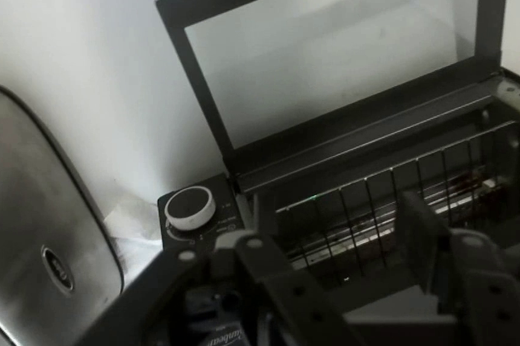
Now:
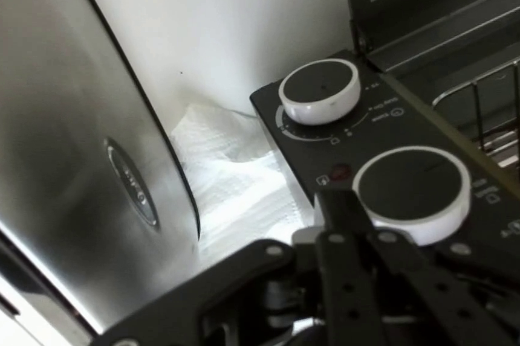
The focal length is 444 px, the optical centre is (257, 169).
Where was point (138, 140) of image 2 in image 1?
[70, 231]
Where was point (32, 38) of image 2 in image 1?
[7, 196]
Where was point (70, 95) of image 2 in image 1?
[24, 224]
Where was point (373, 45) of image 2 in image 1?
[239, 172]
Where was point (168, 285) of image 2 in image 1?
[74, 326]
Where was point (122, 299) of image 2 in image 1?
[38, 335]
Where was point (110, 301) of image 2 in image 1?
[31, 336]
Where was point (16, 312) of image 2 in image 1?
out of view
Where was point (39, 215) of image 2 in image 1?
out of view
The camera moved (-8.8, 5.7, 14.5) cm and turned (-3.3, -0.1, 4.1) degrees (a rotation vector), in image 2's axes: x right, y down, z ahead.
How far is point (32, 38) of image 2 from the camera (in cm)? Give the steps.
Same point in image 1: (7, 196)
Lens distortion: small
Corrected for the turn = (7, 196) rotated by (3.3, 0.1, -4.1) degrees = (10, 188)
Parallax in y = 188 - 38 = 150 px
Pixels from centre = 188 - 169 = 19 px
Depth = (focal length × move down - pixels from centre × move ahead) / parallax = (444 × 5.7 - 19 × 14.5) / 150 = (2530.8 - 275.5) / 150 = 2255.3 / 150 = 15.0 cm
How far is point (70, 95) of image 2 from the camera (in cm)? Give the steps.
Same point in image 1: (24, 224)
Lens distortion: small
Corrected for the turn = (24, 224) rotated by (3.3, 0.1, -4.1) degrees = (30, 215)
Parallax in y = 215 - 95 = 120 px
Pixels from centre = 215 - 169 = 46 px
Depth = (focal length × move down - pixels from centre × move ahead) / parallax = (444 × 5.7 - 46 × 14.5) / 120 = (2530.8 - 667) / 120 = 1863.8 / 120 = 15.5 cm
